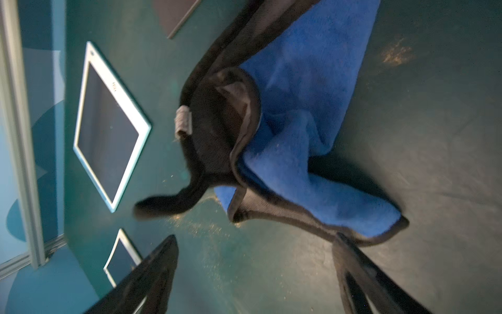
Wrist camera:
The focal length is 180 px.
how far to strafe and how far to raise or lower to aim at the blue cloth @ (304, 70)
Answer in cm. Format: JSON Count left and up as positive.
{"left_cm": -4.4, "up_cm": 7.6}
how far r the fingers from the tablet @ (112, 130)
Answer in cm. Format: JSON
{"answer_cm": 35.3}
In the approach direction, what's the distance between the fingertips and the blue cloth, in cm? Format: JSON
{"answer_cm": 9.9}
